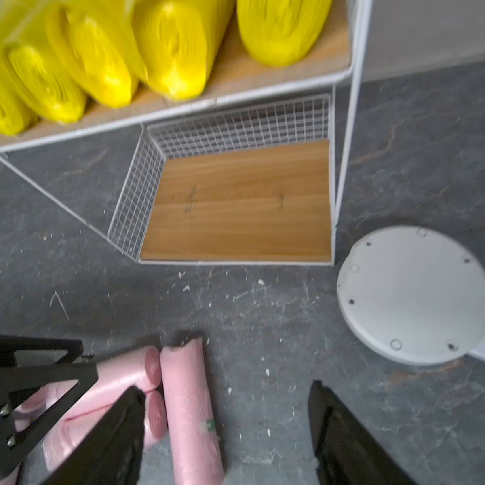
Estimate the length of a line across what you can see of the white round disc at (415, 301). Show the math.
Actual size ≈ 12.4 cm
Endpoints: (415, 226), (415, 364)
Size in pixels = 364 - 226 = 138 px
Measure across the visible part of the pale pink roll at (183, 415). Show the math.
Actual size ≈ 4.8 cm
Endpoints: (167, 418), (212, 411)
Size in pixels = √((212 - 167)² + (418 - 411)²) = 46 px
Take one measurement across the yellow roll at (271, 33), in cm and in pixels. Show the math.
Actual size ≈ 4.3 cm
Endpoints: (240, 33), (319, 33)
Size in pixels = 319 - 240 = 79 px
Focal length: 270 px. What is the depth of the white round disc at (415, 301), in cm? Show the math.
Depth = focal length × actual size / size in pixels = 270 × 12.4 / 138 = 24.3 cm
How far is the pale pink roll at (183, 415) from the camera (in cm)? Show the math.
Depth = focal length × actual size / size in pixels = 270 × 4.8 / 46 = 28.2 cm
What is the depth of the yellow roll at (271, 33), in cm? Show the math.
Depth = focal length × actual size / size in pixels = 270 × 4.3 / 79 = 14.7 cm
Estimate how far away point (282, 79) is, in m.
0.149
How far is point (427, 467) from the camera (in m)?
0.245
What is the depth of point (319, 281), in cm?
33.9
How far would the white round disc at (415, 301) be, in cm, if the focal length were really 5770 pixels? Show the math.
Depth = focal length × actual size / size in pixels = 5770 × 12.4 / 138 = 518.5 cm
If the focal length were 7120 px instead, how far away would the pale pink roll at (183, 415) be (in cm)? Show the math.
Depth = focal length × actual size / size in pixels = 7120 × 4.8 / 46 = 743.0 cm
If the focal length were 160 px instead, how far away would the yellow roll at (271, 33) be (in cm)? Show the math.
Depth = focal length × actual size / size in pixels = 160 × 4.3 / 79 = 8.7 cm
